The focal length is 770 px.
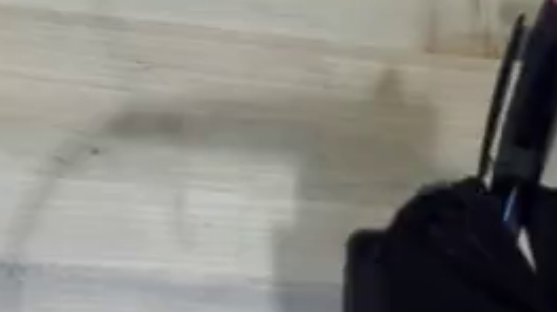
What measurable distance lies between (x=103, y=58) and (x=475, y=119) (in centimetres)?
21.2

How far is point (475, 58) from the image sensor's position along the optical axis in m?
0.439

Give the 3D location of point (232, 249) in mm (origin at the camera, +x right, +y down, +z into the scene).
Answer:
(-25, 52, 437)

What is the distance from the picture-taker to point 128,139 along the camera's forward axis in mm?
436

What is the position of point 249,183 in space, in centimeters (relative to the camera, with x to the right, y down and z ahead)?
(-1.6, 1.5, 43.7)

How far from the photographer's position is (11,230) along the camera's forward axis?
0.436m

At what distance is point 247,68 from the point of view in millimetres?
437

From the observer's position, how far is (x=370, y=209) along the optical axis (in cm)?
43.8

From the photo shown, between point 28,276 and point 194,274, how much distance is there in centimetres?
9.0

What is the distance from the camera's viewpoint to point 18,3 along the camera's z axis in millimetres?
436

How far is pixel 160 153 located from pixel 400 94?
0.457ft

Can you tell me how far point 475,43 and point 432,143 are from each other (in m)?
0.063

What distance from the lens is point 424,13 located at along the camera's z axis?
0.438 meters

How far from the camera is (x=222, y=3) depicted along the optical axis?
0.437 meters

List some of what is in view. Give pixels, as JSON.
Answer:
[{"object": "pen", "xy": [532, 102]}]
